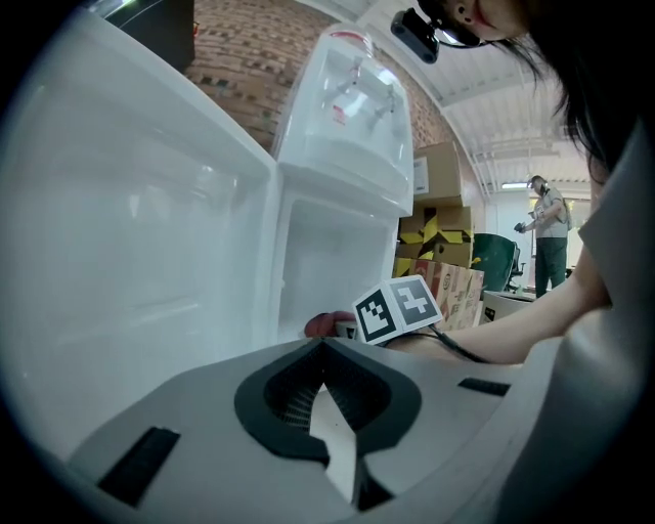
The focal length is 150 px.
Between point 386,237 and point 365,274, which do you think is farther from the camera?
point 365,274

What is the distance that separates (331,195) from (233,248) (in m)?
0.173

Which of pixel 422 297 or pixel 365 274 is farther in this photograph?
pixel 365 274

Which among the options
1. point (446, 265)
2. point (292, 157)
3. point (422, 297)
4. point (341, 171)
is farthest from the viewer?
point (446, 265)

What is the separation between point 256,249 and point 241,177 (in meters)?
0.085

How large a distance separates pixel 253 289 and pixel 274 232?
7.7 centimetres

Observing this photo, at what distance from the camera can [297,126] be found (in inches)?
6.79

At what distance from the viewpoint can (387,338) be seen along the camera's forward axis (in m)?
0.146

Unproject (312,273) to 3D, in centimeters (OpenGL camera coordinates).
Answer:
(-4.5, -4.0, -43.8)

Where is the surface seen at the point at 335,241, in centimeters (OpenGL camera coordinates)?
(2.1, 5.6, -45.7)

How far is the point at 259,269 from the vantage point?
178mm

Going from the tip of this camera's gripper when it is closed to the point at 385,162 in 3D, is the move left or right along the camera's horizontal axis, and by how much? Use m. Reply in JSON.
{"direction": "right", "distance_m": 0.085}

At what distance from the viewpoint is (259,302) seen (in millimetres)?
184

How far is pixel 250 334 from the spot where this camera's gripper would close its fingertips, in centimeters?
13.7

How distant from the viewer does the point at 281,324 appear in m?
0.401

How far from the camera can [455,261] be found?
48.4 centimetres

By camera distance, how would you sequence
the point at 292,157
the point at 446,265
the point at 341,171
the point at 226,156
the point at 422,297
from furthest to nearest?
1. the point at 446,265
2. the point at 341,171
3. the point at 292,157
4. the point at 422,297
5. the point at 226,156

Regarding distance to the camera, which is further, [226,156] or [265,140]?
[265,140]

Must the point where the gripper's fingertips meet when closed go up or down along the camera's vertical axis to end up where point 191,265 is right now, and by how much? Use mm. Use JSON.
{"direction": "up", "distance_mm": 48}

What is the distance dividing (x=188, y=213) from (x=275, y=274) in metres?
0.138

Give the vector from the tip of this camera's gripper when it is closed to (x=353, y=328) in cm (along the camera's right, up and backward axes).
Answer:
(2.9, -4.8, -10.5)

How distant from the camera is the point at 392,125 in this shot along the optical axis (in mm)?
297

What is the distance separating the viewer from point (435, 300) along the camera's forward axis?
1.188 ft

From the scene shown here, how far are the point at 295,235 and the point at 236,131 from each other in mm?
301

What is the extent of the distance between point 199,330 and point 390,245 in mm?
371

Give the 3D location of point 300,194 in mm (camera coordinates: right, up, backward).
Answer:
(-43, 101, -228)

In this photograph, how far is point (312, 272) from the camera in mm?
438
